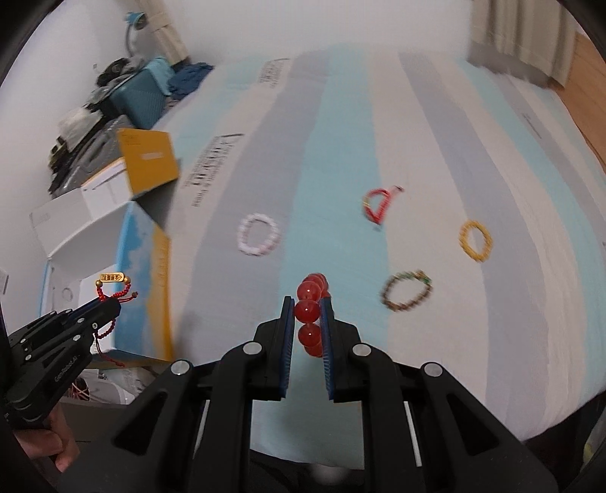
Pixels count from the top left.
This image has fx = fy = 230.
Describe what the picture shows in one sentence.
A black gripper holds a red bead bracelet over a striped sheet with several other bracelets spread on it, while another gripper at the left holds a red cord bracelet near an open box.
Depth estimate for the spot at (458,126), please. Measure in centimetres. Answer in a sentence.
I'd say 46.5 centimetres.
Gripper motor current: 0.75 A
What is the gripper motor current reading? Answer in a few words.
0.75 A
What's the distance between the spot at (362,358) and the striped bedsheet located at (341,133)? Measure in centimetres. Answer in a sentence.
That's roughly 51.2 centimetres.
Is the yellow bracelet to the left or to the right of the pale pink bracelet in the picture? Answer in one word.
Right
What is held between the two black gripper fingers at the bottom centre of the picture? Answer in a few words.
A red bead bracelet
